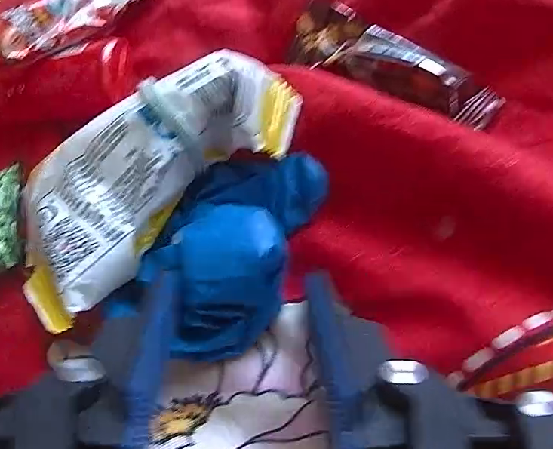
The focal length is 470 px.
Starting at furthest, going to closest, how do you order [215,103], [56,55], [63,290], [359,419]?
[56,55], [215,103], [63,290], [359,419]

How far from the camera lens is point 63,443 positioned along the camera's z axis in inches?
2.36

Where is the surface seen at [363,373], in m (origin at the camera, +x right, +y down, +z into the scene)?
(0.016, 0.028, 0.083)

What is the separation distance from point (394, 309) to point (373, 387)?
1.61 inches

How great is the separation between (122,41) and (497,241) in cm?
16.9

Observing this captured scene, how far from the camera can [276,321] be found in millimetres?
126

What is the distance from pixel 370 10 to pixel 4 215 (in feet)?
0.510

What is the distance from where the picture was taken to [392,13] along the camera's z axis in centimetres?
15.8

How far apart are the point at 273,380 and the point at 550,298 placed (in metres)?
0.075

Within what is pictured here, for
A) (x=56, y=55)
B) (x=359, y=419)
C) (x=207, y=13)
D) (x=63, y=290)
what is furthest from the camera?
(x=207, y=13)

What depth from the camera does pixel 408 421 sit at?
71 mm

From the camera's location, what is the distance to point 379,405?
0.077 meters

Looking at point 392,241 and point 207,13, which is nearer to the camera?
point 392,241

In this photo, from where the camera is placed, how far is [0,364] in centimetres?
12.1

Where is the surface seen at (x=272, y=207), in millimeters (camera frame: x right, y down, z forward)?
(-1, -5, 133)

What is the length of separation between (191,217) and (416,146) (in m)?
0.067

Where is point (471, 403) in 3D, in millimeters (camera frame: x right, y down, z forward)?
(37, 35, 78)

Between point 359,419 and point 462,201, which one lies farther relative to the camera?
point 462,201

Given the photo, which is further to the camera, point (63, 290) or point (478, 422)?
point (63, 290)

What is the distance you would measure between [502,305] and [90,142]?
12.4 centimetres

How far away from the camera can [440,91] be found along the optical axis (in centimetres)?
14.2

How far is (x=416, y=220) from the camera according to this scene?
0.415 feet

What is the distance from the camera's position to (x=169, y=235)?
0.126 m
